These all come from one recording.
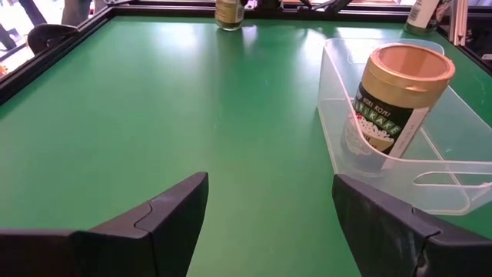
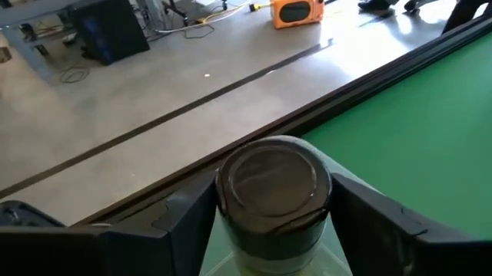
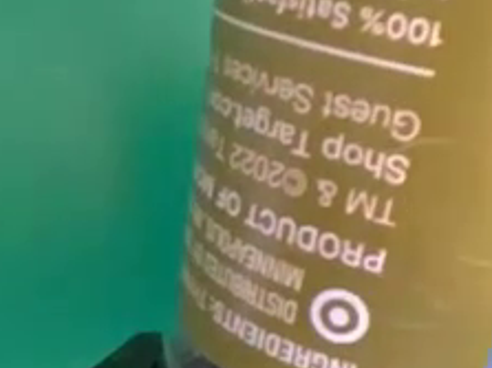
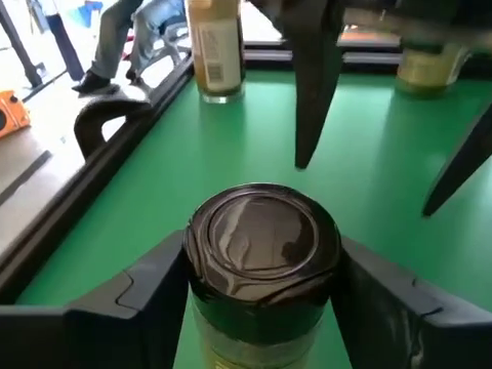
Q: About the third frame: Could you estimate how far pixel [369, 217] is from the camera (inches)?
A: roughly 2.8 inches
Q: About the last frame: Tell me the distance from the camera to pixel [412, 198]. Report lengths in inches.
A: roughly 10.0 inches
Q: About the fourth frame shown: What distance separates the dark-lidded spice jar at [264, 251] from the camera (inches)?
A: roughly 3.4 inches
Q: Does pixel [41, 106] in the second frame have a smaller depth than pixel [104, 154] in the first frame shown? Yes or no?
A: no
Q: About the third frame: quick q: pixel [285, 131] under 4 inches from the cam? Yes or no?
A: yes
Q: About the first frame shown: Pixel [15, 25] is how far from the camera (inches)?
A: roughly 91.3 inches
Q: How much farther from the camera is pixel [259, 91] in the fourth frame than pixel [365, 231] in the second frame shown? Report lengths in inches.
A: 12.5 inches
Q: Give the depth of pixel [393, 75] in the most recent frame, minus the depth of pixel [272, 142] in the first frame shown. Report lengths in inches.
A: 4.7 inches
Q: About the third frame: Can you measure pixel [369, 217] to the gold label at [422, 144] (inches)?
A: roughly 0.3 inches
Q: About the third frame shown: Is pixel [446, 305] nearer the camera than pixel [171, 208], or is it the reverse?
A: pixel [446, 305]
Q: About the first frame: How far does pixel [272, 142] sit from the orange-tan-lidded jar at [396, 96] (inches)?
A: roughly 5.5 inches
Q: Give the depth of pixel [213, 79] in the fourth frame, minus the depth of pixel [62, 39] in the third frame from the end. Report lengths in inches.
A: -89.2 inches
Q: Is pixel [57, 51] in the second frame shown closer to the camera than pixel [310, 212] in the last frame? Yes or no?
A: no
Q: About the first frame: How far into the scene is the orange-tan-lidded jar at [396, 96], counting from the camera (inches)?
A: roughly 6.7 inches
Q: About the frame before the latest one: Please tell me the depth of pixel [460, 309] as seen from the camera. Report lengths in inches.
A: roughly 2.9 inches
